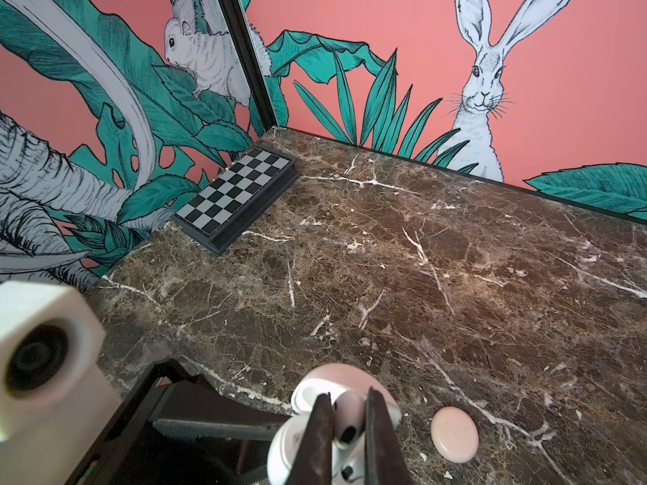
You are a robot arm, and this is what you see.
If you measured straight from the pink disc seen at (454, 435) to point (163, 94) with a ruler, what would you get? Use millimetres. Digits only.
728
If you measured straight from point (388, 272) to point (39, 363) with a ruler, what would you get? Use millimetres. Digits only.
396
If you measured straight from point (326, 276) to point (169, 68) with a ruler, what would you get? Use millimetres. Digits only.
505
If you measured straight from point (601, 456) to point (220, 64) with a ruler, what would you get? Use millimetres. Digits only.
892
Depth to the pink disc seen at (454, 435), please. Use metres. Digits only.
0.279
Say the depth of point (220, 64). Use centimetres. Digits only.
66.2
